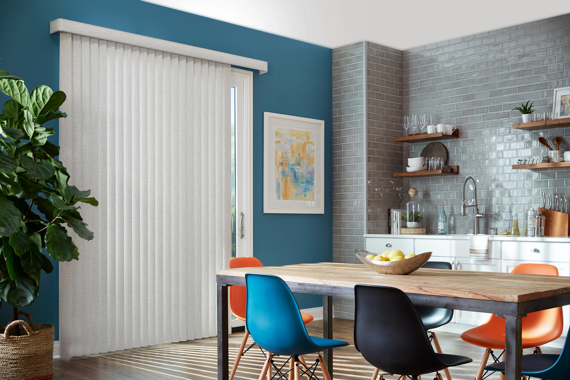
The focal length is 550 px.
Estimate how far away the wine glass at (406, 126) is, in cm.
587.9
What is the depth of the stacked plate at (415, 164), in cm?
569.5
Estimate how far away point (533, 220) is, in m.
4.848
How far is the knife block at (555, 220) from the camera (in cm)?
473.8
